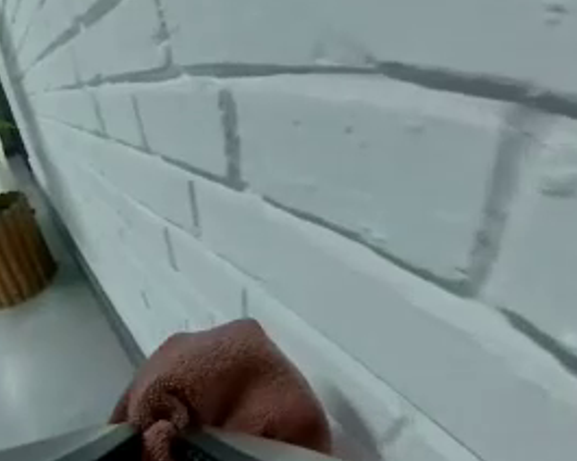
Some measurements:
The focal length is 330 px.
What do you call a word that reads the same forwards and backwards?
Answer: It is called a palindrome, and "level" is one example.
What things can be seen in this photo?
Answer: A cloth held by a gripper, a brick wall, a ribbed round container, a pale surface and a bit of greenery are in view.
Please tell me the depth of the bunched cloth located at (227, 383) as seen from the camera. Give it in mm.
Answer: 108 mm.
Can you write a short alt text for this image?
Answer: A gripper holds a bunched reddish-brown cloth beside a white brick wall.
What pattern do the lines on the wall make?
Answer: Grey lines divide the wall into a pattern of rectangular bricks.
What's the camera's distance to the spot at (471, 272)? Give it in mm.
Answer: 107 mm.
